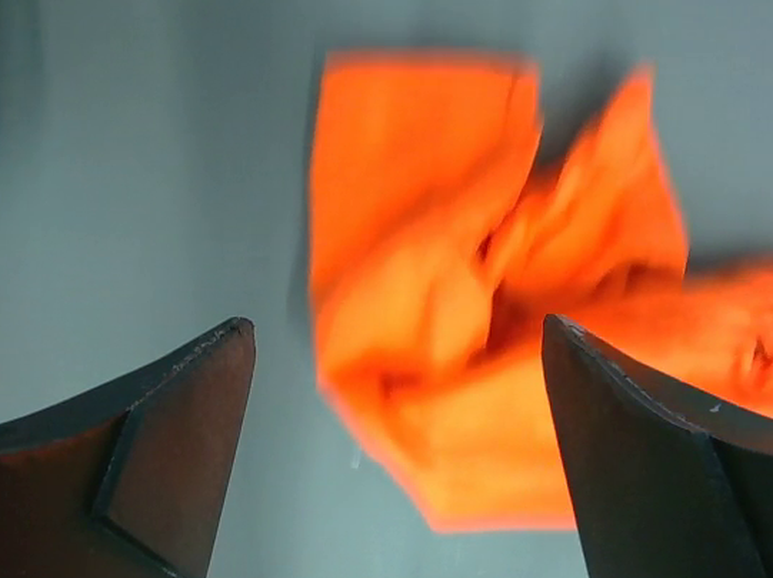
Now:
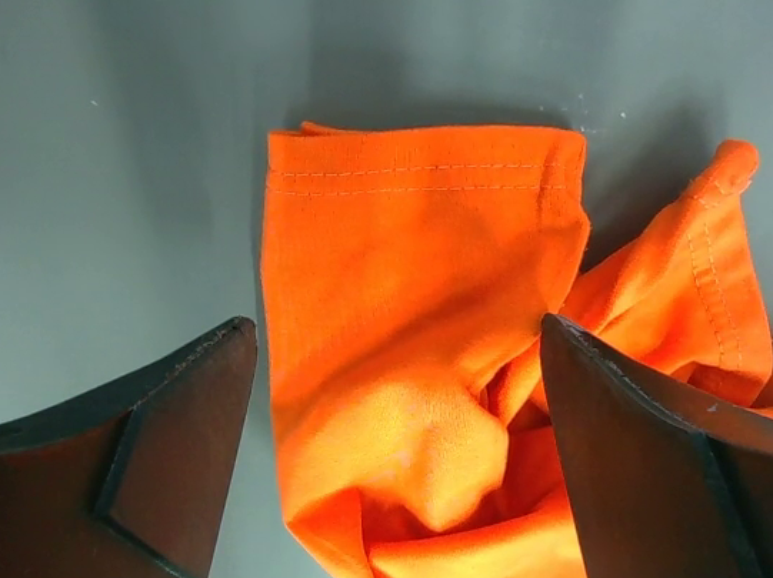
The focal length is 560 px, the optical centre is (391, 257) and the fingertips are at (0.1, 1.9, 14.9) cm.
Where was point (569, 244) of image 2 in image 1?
[525, 150]
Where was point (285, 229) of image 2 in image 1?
[330, 141]
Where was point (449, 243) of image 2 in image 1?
[444, 145]
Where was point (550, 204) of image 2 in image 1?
[512, 121]
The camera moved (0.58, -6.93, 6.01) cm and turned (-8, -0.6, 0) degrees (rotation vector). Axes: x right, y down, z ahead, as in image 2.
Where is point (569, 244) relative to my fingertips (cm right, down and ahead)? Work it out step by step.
Match in image 1: (525, 150)
Lens distortion: small
Without the rotation = (525, 150) rotated by (8, 0.6, 0) degrees = (536, 66)
Parallax in y = 66 − 244 = -178 px
Pixels from centre = 66 − 257 = -191 px
Depth = (focal length × move down − pixels from centre × move ahead) ÷ parallax = (560 × (-6.93) − (-191) × 6.01) ÷ (-178) = (-3880.8 − (-1147.91)) ÷ (-178) = -2732.89 ÷ (-178) = 15.4 cm
Right of the camera = (x − centre x) × depth ÷ focal length = (569 − 391) × 15.4 ÷ 560 = 4.9 cm
Down from the camera = (y − centre y) × depth ÷ focal length = (244 − 257) × 15.4 ÷ 560 = -0.4 cm
From the fingertips = (right, down, depth) − fingertips = (4.9, -0.4, 15.4) − (0.1, 1.9, 14.9) = (4.8, -2.3, 0.5) cm
Would closing now pinch that exact spot? no
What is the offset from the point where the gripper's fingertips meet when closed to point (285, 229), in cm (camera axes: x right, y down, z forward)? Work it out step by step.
Match in image 1: (330, 141)
Lens distortion: small
Without the rotation = (330, 141) rotated by (8, 0.6, 0) degrees = (334, 57)
Parallax in y = 57 − 229 = -172 px
Pixels from centre = 57 − 257 = -200 px
Depth = (focal length × move down − pixels from centre × move ahead) ÷ parallax = (560 × (-6.93) − (-200) × 6.01) ÷ (-172) = (-3880.8 − (-1202)) ÷ (-172) = -2678.8 ÷ (-172) = 15.6 cm
Right of the camera = (x − centre x) × depth ÷ focal length = (285 − 391) × 15.6 ÷ 560 = -3.0 cm
Down from the camera = (y − centre y) × depth ÷ focal length = (229 − 257) × 15.6 ÷ 560 = -0.8 cm
From the fingertips = (right, down, depth) − fingertips = (-3.0, -0.8, 15.6) − (0.1, 1.9, 14.9) = (-3.1, -2.7, 0.7) cm
Would closing now pinch that exact spot? no
